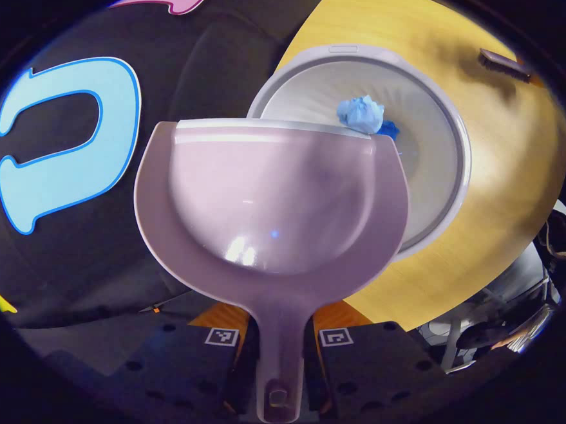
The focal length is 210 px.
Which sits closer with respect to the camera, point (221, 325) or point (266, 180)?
point (221, 325)

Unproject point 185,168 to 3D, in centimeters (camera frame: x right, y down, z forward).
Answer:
(-8.1, -4.1, 15.3)

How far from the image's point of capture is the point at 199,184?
15.3 cm

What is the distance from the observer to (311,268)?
0.147 m

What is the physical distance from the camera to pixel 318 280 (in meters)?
0.134

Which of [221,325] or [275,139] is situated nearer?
[221,325]

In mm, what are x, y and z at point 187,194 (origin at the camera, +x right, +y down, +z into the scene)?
(-77, -16, 152)

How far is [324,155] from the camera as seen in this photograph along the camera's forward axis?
16.0cm

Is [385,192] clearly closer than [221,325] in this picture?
No

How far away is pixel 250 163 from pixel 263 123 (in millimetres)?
40

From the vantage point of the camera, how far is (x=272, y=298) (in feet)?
0.376

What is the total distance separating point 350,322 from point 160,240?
0.424 ft

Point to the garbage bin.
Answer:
(446,143)

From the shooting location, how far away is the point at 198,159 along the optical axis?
15.4cm

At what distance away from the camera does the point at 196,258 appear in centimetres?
13.4

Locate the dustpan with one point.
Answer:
[272, 189]

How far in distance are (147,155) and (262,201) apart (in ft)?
0.331

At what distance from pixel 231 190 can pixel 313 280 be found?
0.097 metres

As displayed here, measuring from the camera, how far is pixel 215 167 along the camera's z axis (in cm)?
15.5
